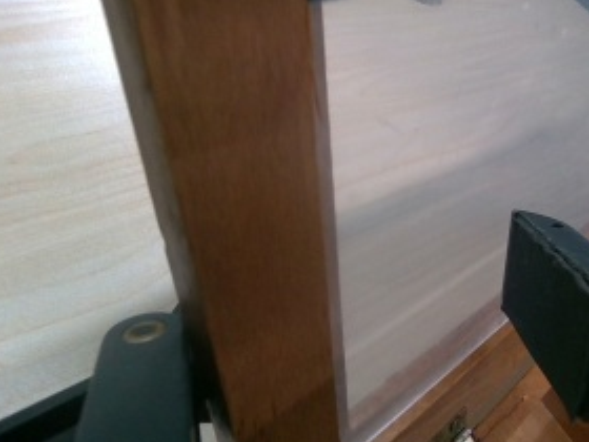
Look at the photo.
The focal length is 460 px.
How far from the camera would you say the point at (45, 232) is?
The camera is 15.9 centimeters from the point at (45, 232).
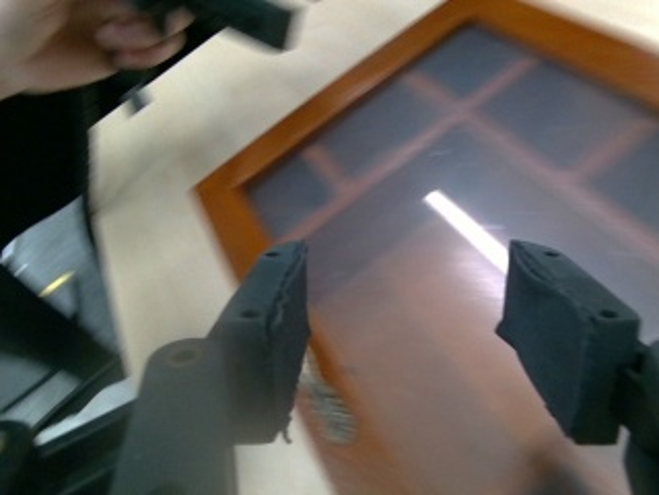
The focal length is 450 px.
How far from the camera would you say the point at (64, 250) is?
The camera is 180.0 centimeters from the point at (64, 250).
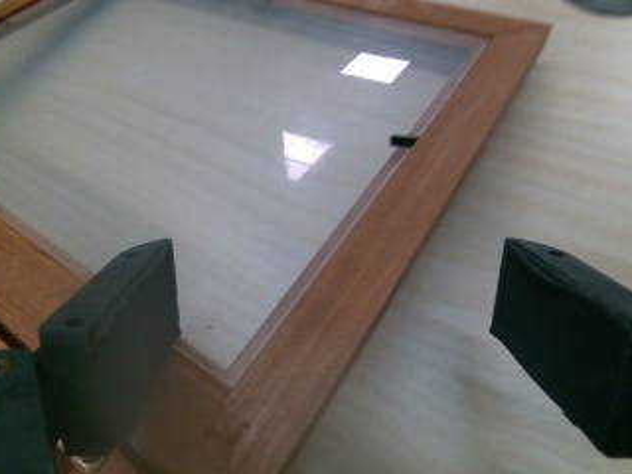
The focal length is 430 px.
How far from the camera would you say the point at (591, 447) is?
The camera is 11.5 centimeters from the point at (591, 447).
